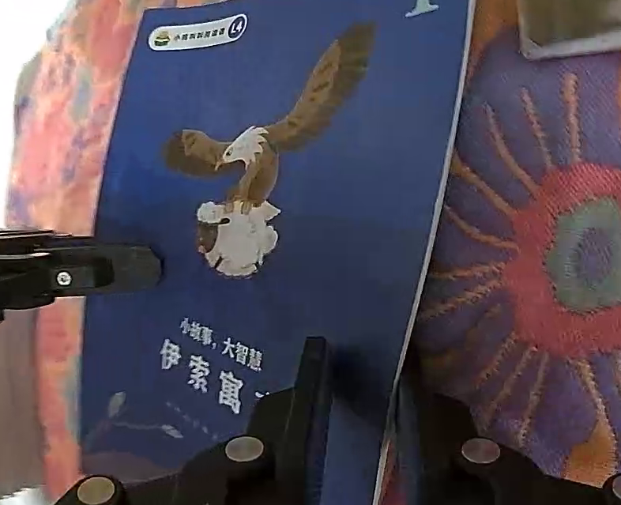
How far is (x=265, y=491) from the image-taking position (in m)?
0.074

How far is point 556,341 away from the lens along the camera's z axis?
0.303 feet

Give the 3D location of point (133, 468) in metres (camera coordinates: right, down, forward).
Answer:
(-0.079, 0.094, 0.188)

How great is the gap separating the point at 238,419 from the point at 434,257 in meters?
0.087

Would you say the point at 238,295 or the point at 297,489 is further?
the point at 238,295

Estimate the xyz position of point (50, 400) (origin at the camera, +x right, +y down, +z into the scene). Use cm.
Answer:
(-19.5, 10.9, 31.3)

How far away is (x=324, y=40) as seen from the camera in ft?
0.467

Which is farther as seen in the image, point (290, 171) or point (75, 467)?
point (75, 467)

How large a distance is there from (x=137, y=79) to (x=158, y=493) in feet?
0.621

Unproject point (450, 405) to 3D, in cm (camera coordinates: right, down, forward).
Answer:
(2.7, 3.1, 9.1)

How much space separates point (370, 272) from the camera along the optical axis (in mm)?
123

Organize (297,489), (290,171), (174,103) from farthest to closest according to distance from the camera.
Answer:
(174,103) > (290,171) > (297,489)

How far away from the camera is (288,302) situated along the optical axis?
0.469 feet

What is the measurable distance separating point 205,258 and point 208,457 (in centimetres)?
10.4

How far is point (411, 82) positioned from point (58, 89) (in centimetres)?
34.8

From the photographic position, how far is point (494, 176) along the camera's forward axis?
0.106m

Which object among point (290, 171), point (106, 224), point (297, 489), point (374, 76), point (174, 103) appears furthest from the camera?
point (106, 224)

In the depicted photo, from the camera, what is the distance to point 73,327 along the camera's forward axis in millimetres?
280

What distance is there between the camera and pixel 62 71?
0.346 m

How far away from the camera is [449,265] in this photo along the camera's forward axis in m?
0.112

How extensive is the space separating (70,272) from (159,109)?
7.9cm
